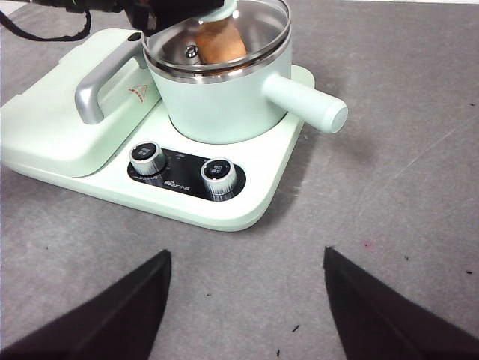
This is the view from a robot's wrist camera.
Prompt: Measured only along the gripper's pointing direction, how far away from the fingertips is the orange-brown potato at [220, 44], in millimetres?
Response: 272 millimetres

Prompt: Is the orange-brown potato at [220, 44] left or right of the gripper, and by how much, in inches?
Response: left by 1.0 inches

